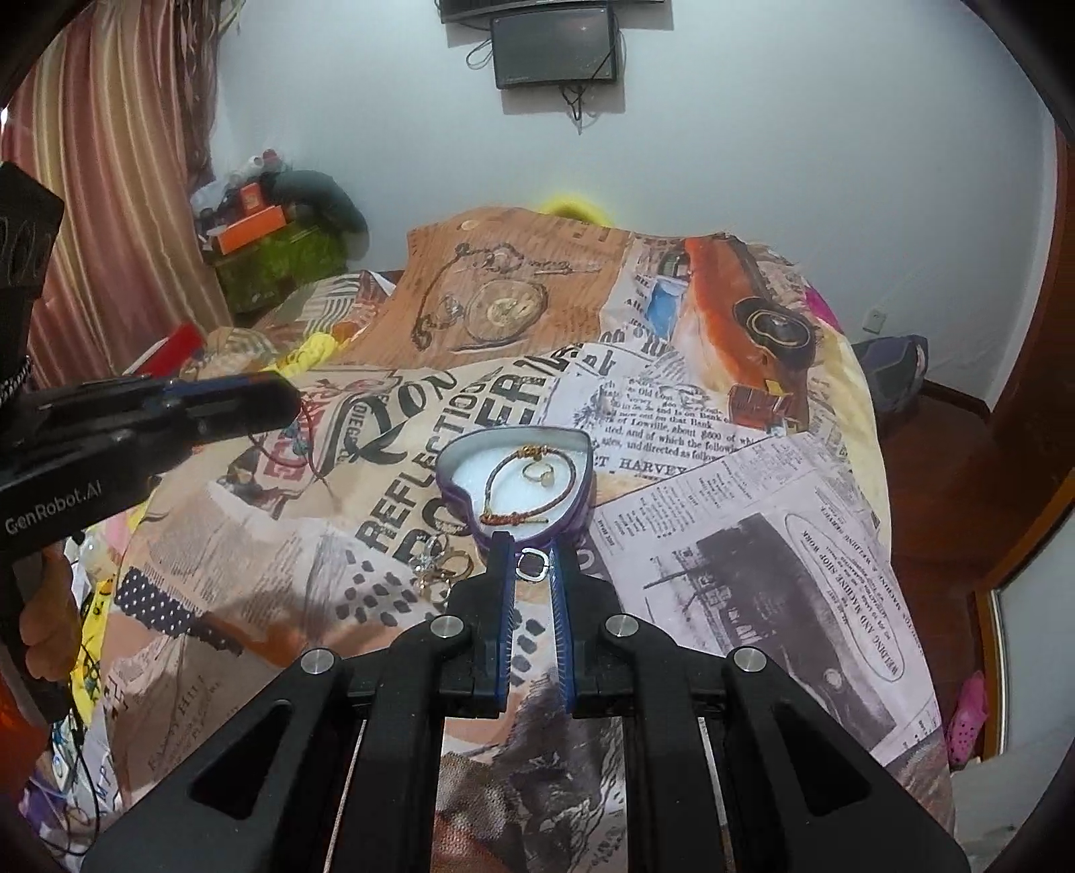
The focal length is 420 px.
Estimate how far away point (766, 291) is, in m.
0.57
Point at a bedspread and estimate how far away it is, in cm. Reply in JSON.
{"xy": [741, 530], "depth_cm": 22.8}
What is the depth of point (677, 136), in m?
0.98
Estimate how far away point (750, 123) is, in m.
0.85
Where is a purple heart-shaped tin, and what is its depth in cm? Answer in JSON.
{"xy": [582, 493], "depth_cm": 23.8}
